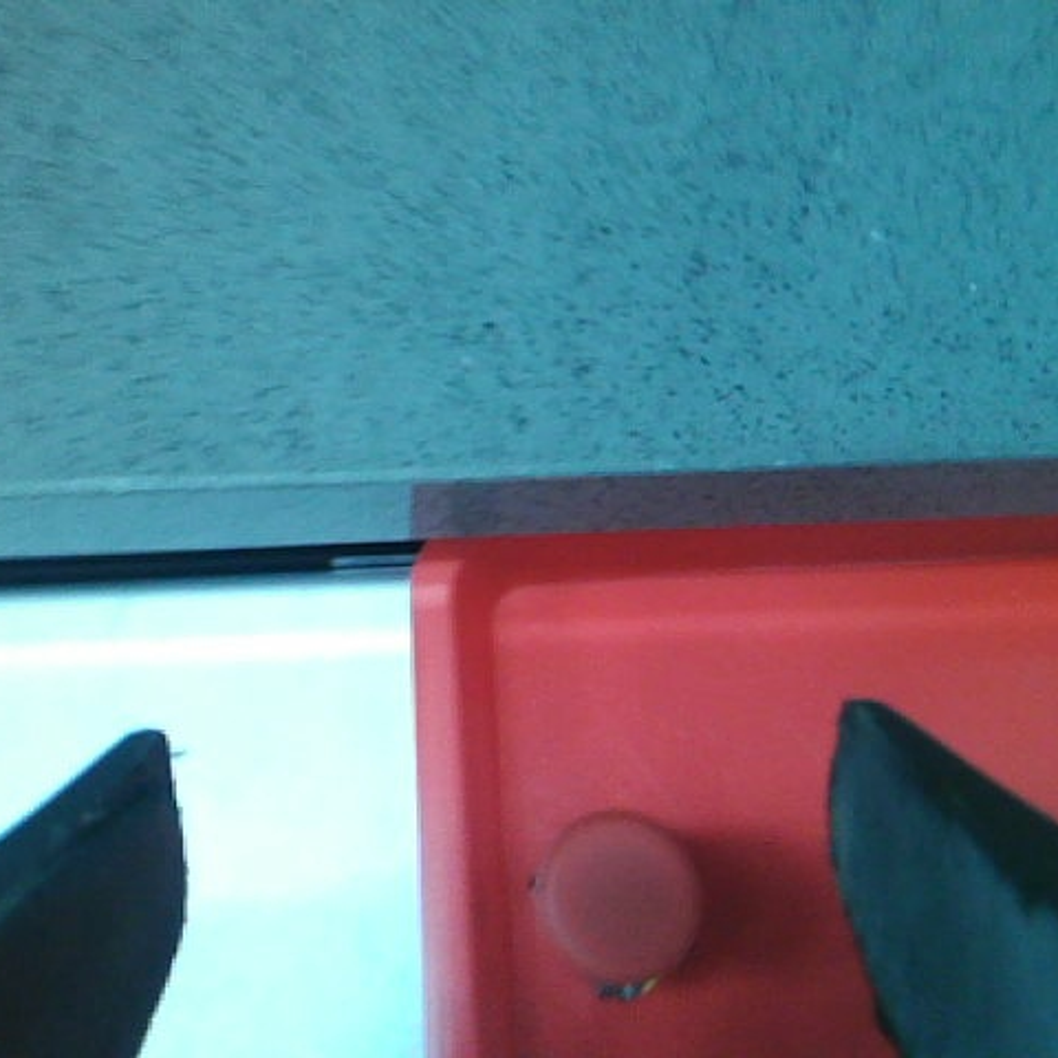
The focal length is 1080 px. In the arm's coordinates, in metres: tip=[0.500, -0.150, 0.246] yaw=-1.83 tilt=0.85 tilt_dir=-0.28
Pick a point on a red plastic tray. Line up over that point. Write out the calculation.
Red plastic tray: pixel (660, 673)
Going straight down, the gripper lands at: (504, 973)
Offset right in the picture ≈ 0.051 m
Offset up in the picture ≈ 0.087 m
Picture right, in the arm's axes = (cos(yaw), sin(yaw)) = (cos(-1.83), sin(-1.83)) = (-0.256, -0.967)
Picture up, in the arm's axes = (-sin(yaw), cos(yaw)) = (0.967, -0.256)
Move = offset right · picture right + offset up · picture up = 0.051 · (-0.256, -0.967) + 0.087 · (0.967, -0.256) = (0.071, -0.072) m
Target = tip + move = (0.500, -0.150) + (0.071, -0.072) = (0.571, -0.222) m
Distance to move = √(0.071² + (-0.072)²) = 0.101 m
Lined up before moving (within 0.02 m)? 0.101 ≥ 0.02, so no
